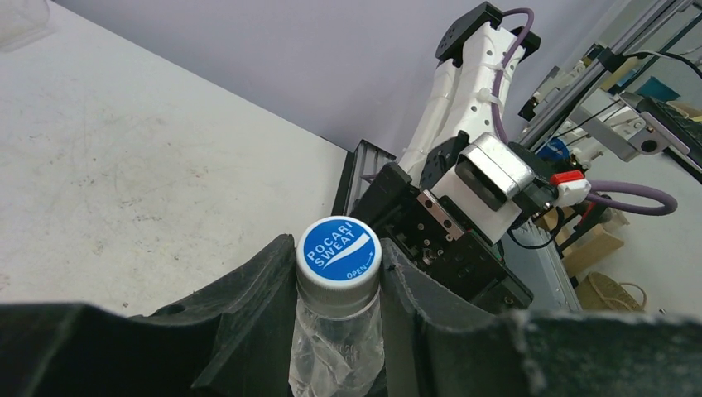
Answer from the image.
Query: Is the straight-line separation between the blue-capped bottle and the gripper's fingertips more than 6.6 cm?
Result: Nope.
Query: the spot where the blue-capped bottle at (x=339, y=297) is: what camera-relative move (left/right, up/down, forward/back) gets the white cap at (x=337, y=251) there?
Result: Right: 0.1 cm, down: 1.4 cm, back: 0.4 cm.
